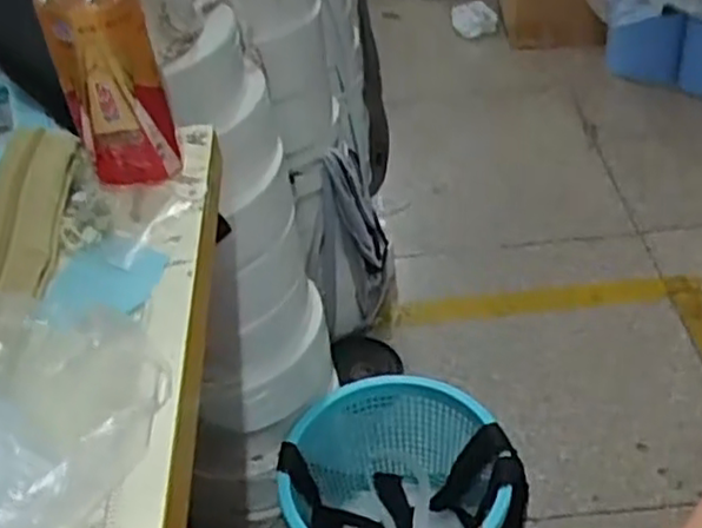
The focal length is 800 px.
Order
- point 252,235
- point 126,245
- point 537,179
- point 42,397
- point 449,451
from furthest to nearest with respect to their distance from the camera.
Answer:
point 537,179 > point 449,451 > point 252,235 > point 126,245 > point 42,397

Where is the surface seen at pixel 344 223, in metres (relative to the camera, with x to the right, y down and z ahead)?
(-0.010, -0.062, 1.217)

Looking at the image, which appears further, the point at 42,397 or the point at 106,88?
the point at 106,88

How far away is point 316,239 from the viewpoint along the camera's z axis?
4.048 feet

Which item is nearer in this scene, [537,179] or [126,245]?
[126,245]

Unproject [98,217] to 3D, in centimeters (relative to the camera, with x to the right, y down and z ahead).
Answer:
(-17.3, -3.2, 55.2)

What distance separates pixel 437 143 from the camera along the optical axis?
1655mm

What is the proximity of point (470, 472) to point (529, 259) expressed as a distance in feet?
1.974

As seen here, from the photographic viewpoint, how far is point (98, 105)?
541mm

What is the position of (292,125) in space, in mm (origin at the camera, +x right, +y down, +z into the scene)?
(-76, -181, 1051)

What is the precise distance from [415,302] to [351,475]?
16.60 inches

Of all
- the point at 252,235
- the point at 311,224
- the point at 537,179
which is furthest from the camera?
the point at 537,179

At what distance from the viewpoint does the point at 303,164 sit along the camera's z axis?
1115mm

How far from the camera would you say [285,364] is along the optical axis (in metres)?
0.932

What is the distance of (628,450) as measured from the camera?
1.181 meters

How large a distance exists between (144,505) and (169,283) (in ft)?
0.525

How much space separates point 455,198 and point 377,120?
1.093 ft

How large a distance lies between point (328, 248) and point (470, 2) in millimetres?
1071

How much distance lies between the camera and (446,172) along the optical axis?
1637 millimetres

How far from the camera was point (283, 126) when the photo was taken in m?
1.027

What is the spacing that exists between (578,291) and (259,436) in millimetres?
684

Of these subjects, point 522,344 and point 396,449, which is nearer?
point 396,449

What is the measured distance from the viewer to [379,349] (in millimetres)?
1340
